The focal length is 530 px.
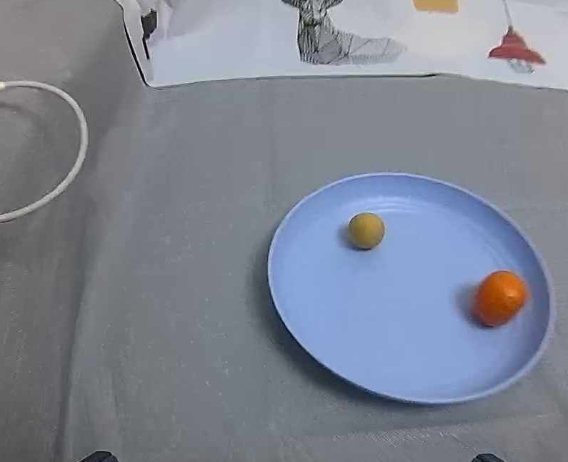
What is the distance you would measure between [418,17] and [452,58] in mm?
71

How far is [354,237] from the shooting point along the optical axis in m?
0.378

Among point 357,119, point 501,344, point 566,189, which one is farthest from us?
point 357,119

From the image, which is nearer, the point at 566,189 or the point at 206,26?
the point at 566,189

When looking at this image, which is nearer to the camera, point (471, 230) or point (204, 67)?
point (471, 230)

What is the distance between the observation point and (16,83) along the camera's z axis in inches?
10.75

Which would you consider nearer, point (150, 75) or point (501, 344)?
point (501, 344)

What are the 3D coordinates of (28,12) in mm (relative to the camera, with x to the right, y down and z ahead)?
(-198, -181, 362)

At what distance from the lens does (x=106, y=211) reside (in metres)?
0.413

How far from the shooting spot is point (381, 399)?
0.997ft

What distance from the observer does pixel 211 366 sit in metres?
0.323

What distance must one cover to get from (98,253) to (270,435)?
0.624ft

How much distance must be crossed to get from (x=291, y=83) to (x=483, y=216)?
0.264 meters

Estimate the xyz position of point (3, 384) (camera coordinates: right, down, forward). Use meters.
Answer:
(-0.141, 0.071, 0.232)

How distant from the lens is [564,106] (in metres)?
0.542

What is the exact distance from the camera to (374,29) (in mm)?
611

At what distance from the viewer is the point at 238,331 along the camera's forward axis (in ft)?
1.120

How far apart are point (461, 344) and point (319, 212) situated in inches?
5.55

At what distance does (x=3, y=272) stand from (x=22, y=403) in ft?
0.229

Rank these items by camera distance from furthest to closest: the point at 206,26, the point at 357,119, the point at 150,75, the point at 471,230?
the point at 206,26
the point at 150,75
the point at 357,119
the point at 471,230

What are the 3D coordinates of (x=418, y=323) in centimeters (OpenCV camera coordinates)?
(8.9, 6.0, 33.9)

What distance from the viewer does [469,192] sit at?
1.304 feet

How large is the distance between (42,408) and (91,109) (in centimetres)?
24.1
